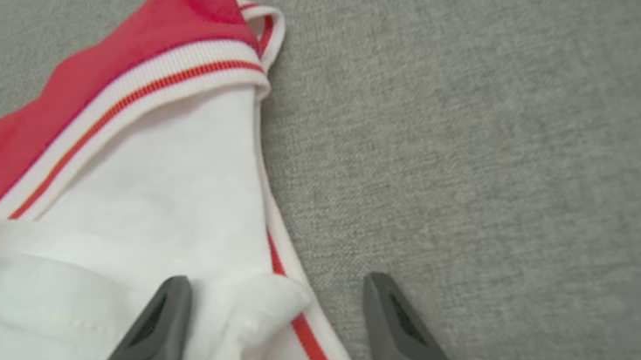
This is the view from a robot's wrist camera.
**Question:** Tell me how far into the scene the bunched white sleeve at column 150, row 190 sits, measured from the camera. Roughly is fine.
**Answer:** 107 mm.

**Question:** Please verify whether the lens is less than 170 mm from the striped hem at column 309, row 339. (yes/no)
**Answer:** Yes.

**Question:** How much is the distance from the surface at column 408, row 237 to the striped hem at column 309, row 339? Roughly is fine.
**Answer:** 31 mm.

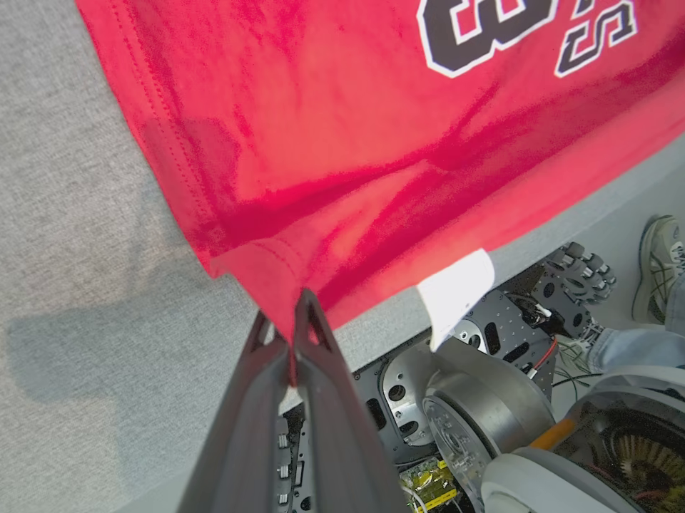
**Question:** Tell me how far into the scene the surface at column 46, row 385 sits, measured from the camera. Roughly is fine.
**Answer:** 143 mm.

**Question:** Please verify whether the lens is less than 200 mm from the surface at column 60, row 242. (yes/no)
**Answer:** Yes.

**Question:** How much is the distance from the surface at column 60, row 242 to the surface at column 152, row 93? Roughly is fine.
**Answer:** 74 mm.

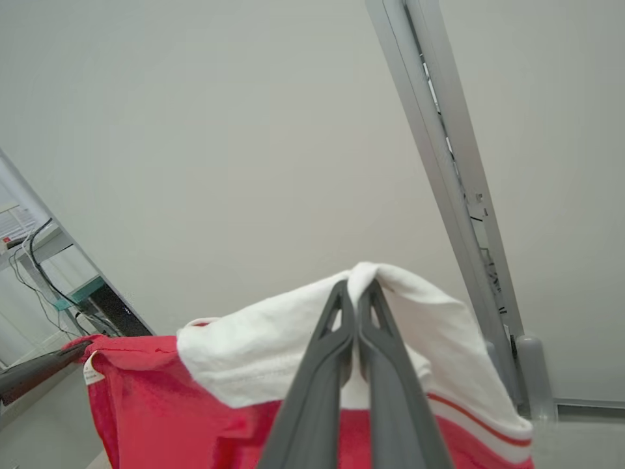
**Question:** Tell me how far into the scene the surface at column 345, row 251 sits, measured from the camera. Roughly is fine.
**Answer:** 555 mm.

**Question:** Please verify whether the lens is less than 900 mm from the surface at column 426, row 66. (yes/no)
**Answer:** Yes.

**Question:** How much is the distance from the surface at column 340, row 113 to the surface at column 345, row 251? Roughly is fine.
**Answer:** 219 mm.

